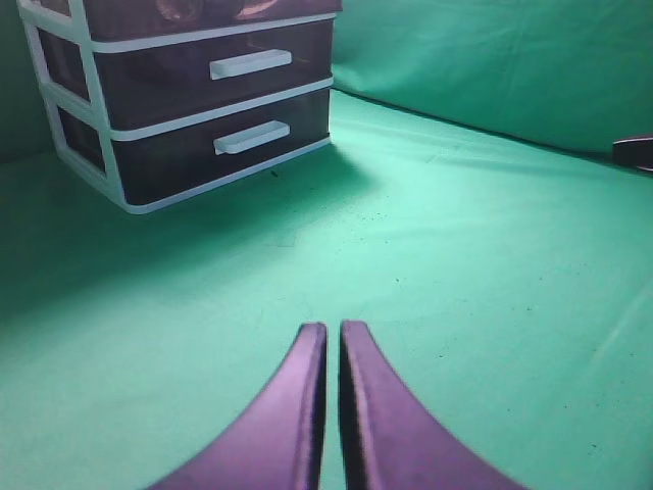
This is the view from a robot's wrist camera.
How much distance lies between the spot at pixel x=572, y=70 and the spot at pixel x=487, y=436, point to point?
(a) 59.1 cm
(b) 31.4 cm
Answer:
a
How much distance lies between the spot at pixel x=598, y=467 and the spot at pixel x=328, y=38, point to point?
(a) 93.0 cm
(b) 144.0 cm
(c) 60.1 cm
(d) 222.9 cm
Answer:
c
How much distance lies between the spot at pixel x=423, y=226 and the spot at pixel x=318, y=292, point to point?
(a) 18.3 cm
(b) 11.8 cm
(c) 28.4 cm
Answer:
a
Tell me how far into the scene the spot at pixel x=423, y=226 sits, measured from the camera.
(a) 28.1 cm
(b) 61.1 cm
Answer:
b
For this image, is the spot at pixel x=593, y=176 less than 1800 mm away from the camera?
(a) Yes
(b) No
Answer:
a
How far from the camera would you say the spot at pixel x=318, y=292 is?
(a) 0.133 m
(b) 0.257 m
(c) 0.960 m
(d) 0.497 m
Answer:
d
